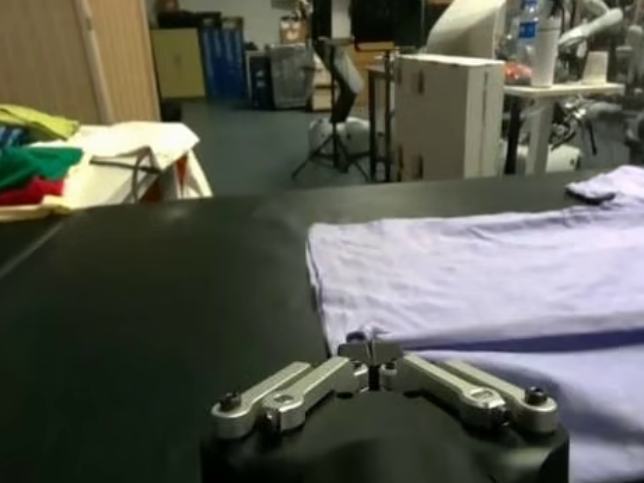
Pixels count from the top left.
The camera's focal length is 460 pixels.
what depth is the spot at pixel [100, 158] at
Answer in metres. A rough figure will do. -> approximately 0.78 metres
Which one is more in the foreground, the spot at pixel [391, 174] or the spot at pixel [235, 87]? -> the spot at pixel [391, 174]
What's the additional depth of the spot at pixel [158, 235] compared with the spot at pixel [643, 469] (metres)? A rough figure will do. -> approximately 0.28 metres
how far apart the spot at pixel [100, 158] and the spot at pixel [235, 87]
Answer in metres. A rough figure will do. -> approximately 6.88 metres
